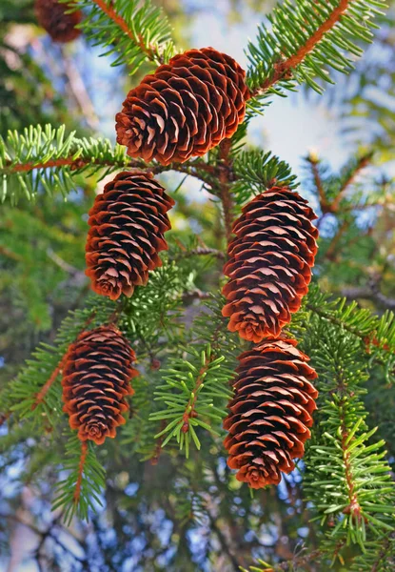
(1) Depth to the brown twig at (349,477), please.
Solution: 284mm
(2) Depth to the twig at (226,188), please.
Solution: 347mm
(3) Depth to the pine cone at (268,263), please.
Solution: 295mm
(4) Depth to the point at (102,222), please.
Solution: 312mm
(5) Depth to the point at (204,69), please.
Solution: 303mm
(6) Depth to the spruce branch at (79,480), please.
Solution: 325mm
